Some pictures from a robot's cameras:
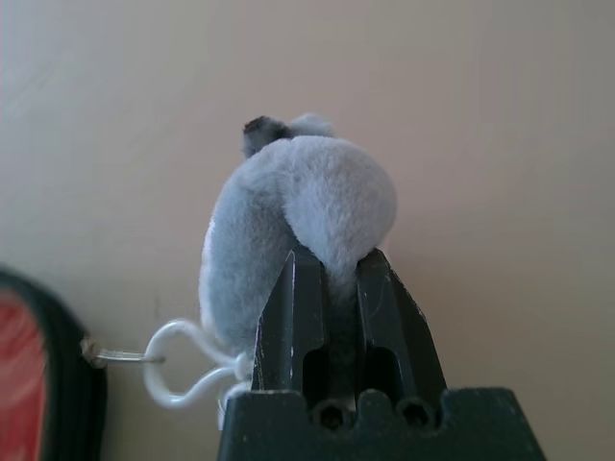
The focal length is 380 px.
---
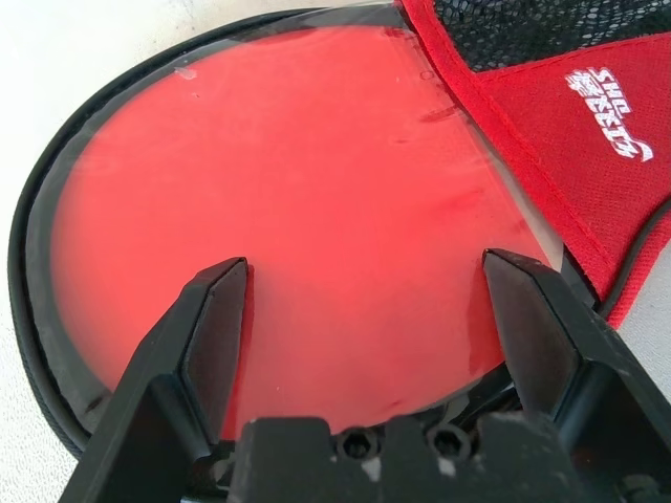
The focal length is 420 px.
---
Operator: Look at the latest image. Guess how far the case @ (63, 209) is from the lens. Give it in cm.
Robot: Around 14.1 centimeters.
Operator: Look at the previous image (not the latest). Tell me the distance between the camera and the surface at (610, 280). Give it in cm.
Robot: Around 13.1 centimeters.
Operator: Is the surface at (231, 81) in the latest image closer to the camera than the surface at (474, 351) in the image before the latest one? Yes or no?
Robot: No.
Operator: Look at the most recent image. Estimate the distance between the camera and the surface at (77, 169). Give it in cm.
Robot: Around 14.6 centimeters.
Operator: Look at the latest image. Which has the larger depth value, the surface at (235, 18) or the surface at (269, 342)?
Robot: The surface at (235, 18).
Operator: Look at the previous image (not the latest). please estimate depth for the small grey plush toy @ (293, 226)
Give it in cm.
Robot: Around 10.7 centimeters.
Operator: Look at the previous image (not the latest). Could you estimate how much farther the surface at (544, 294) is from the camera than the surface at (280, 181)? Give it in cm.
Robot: Around 2.4 centimeters.
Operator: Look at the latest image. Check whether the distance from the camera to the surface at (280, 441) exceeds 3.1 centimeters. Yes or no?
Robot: Yes.
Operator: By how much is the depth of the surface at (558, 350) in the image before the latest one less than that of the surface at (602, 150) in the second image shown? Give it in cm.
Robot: 2.0 centimeters.
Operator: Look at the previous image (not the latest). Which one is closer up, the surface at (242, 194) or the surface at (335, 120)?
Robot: The surface at (242, 194).
